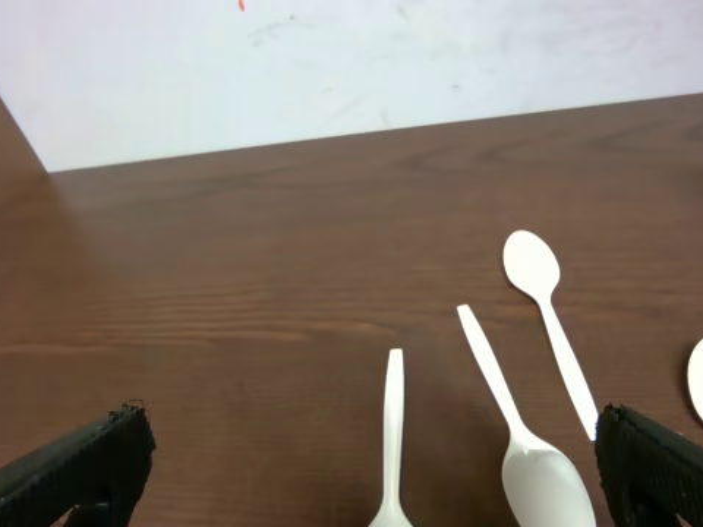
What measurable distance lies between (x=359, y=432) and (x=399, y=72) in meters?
0.41

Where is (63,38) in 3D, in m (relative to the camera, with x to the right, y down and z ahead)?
(-0.326, -0.255, 0.546)

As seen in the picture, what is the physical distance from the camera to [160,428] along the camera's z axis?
29.9 centimetres

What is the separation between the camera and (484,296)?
339 mm

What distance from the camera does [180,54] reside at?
54.6 centimetres

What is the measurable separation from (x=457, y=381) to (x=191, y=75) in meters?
0.47

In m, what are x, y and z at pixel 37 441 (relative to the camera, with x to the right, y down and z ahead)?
(-0.201, 0.114, 0.308)

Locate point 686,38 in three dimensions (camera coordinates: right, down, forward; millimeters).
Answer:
(356, -239, 489)

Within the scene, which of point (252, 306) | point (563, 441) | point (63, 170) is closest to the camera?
point (563, 441)

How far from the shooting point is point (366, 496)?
24.1 cm

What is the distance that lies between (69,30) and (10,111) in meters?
0.15

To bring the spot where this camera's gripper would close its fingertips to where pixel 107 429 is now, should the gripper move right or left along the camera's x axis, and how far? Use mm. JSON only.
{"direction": "left", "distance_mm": 45}

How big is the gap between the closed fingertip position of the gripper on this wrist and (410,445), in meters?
0.18

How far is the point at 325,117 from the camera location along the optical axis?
1.900ft

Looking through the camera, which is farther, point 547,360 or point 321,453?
point 547,360

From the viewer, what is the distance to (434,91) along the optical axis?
1.794 feet

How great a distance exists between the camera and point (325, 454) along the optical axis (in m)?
0.26

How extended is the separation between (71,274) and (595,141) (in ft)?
1.77

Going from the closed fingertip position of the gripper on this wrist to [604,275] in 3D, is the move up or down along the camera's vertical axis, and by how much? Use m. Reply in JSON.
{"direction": "up", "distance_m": 0.025}

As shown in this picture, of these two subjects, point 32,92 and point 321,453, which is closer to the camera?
point 321,453

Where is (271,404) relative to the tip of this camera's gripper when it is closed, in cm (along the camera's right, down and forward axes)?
(-5.2, 5.4, 20.3)

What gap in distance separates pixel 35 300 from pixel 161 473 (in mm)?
255

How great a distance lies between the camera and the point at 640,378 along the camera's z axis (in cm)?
26.5

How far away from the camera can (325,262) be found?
0.40 metres

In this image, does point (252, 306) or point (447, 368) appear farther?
point (252, 306)

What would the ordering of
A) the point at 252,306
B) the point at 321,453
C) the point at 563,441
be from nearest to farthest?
the point at 563,441, the point at 321,453, the point at 252,306

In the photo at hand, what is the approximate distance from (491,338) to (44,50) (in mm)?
590
